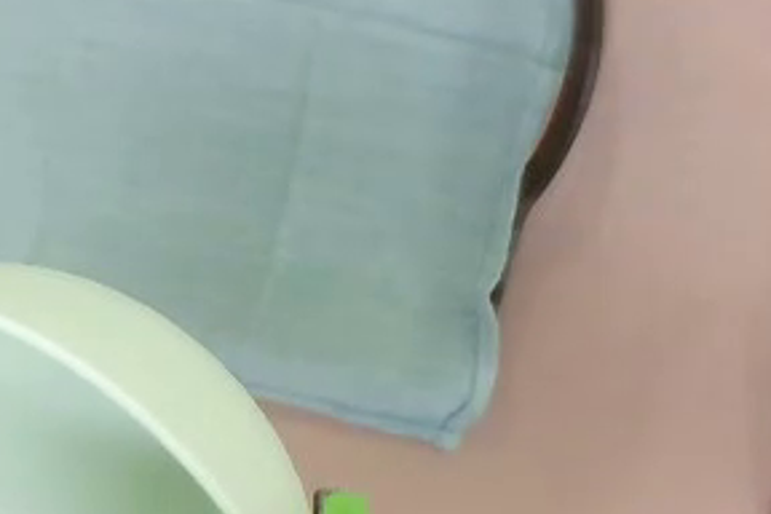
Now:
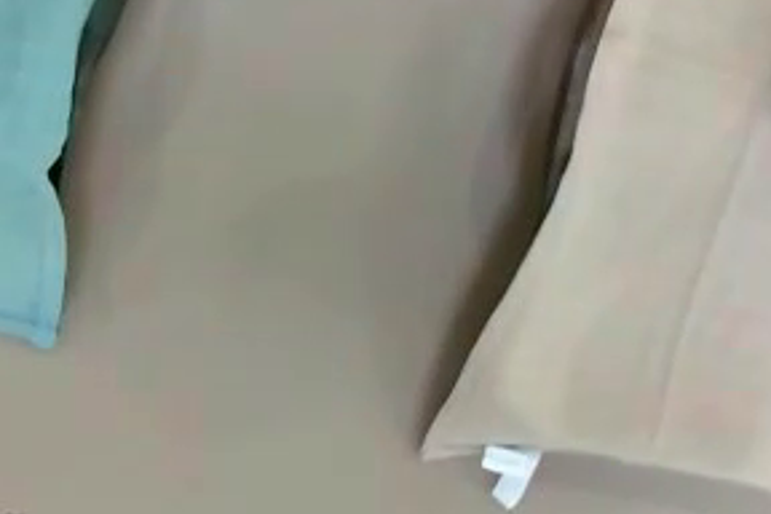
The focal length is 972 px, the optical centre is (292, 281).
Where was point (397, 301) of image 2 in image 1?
[766, 400]
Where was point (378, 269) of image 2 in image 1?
[753, 373]
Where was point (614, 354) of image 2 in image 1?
out of view
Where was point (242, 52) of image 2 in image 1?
[651, 185]
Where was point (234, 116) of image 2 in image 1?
[642, 241]
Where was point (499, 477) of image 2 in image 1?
out of view
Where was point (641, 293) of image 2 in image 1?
out of view
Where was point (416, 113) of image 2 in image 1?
out of view
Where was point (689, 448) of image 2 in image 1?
out of view
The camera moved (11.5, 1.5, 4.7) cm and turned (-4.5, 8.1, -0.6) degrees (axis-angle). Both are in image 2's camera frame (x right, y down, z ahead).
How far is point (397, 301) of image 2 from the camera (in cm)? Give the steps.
Same point in image 1: (766, 400)
Lens distortion: too large to triangulate
Estimated depth ~ 39.1 cm
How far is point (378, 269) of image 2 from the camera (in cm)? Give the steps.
Same point in image 1: (753, 373)
Lens distortion: too large to triangulate
Estimated depth ~ 38.6 cm
